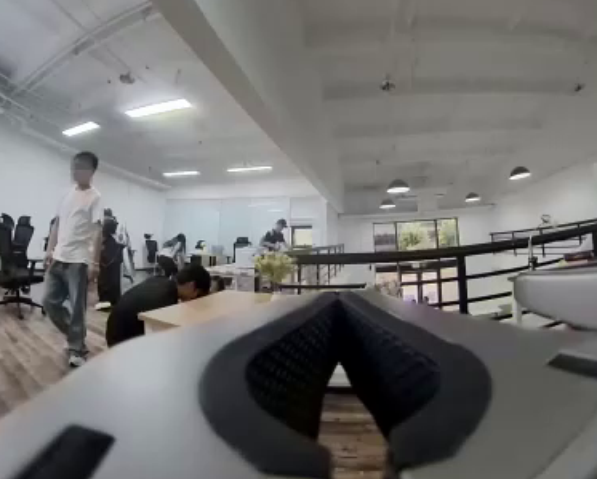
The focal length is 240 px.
### What is the true 3D distance from point column 391, row 61 to point column 151, row 71 in m?
3.51

### Find the depth of point column 450, row 169. Answer in m.
5.69

### what is the distance from camera to point column 458, row 2 minus the distance to the flowers seen at column 271, row 265
Answer in m.
0.25

### In this image, which is closer: point column 264, row 148 or point column 391, row 61?
point column 391, row 61

### How much more remote from the camera is point column 258, row 156 than point column 151, row 71 in m?
3.30

### Is point column 173, row 101 nearer than 1.1 m to the camera or not?
No

### What's the spatial distance between the flowers seen at column 271, row 265 and point column 264, row 148 in m?
5.09

